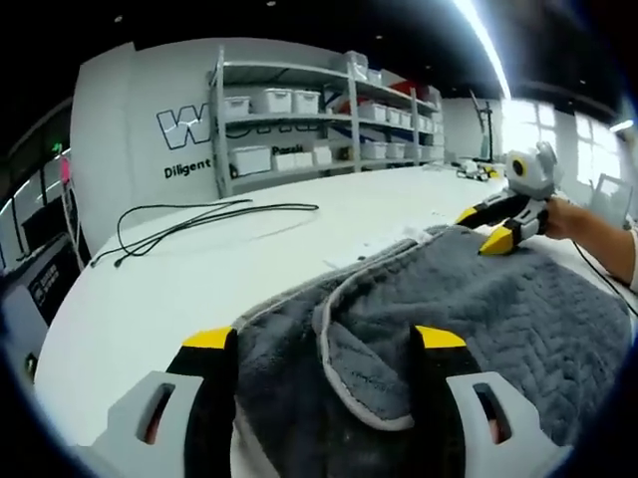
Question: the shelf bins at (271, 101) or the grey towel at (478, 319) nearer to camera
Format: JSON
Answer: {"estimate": "grey towel"}

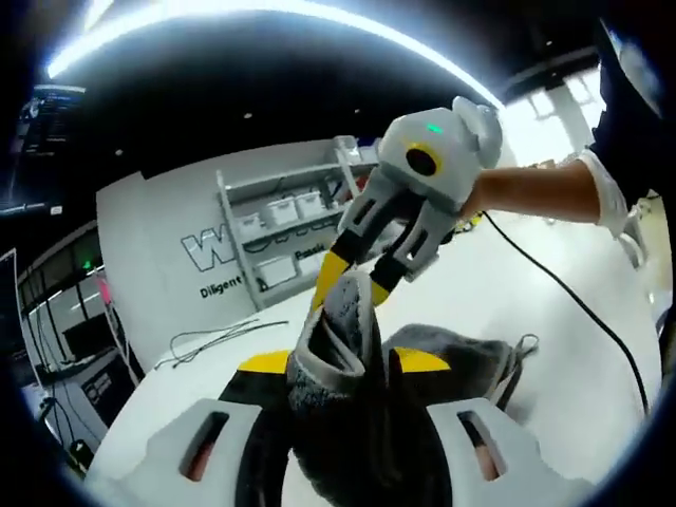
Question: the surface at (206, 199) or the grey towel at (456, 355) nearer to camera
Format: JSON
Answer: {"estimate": "grey towel at (456, 355)"}

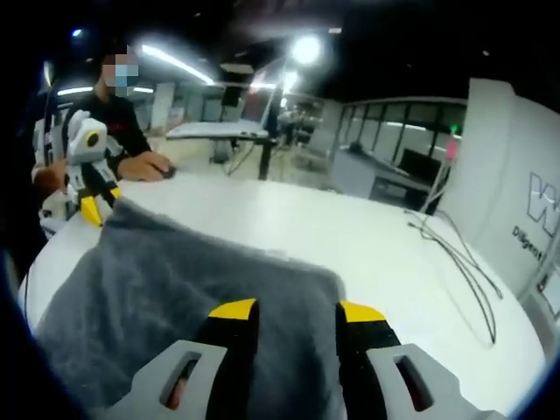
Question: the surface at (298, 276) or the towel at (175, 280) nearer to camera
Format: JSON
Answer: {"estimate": "towel at (175, 280)"}

